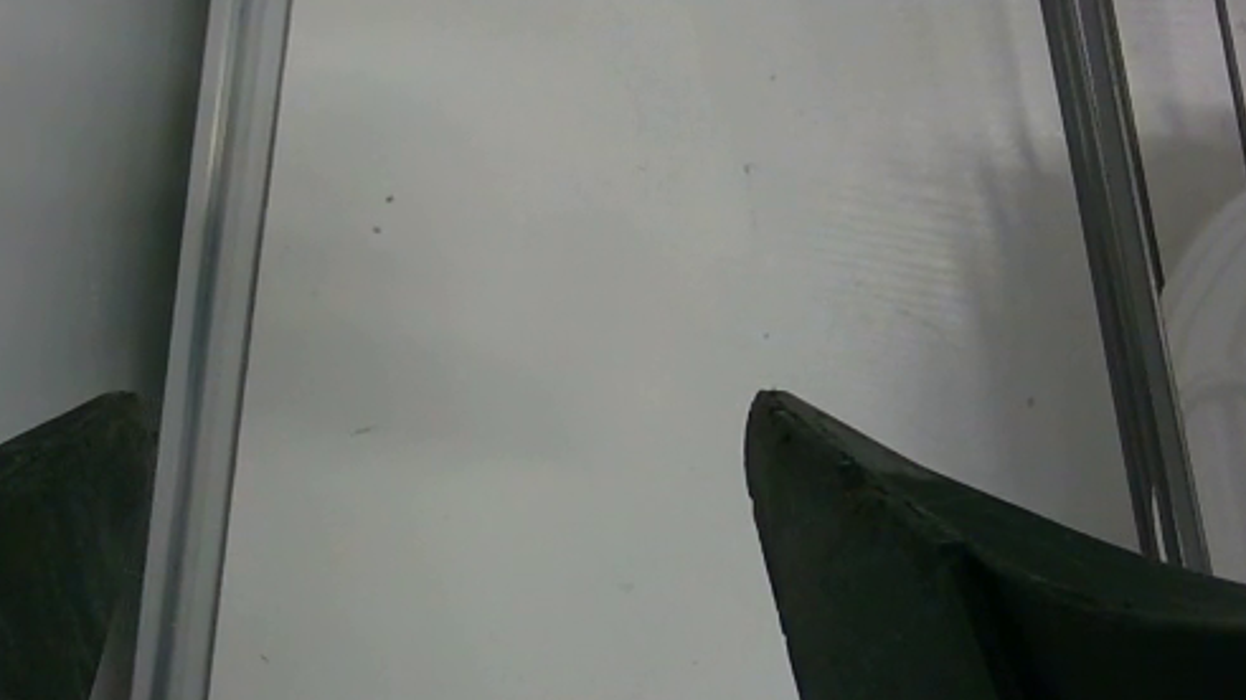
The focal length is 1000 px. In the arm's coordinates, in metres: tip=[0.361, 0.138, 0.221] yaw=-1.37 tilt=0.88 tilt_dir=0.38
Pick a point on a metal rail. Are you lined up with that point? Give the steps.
Metal rail: at (232, 188)
Spot straight below the gripper: (593, 330)
Error right in the image ≈ -0.147 m
Error up in the image ≈ 0.055 m
Image right, in the arm's axes = (cos(yaw), sin(yaw)) = (cos(-1.37), sin(-1.37)) = (0.199, -0.980)
Image up, in the arm's axes = (-sin(yaw), cos(yaw)) = (0.980, 0.199)
Move = error right × image right + error up × image up = -0.147 × (0.199, -0.980) + 0.055 × (0.980, 0.199) = (0.025, 0.155) m
Target = tip + move = (0.361, 0.138) + (0.025, 0.155) = (0.386, 0.293) m
Distance to move = √(0.025² + 0.155²) = 0.157 m
Lined up (within 0.02 m)? 0.157 ≥ 0.02, so no
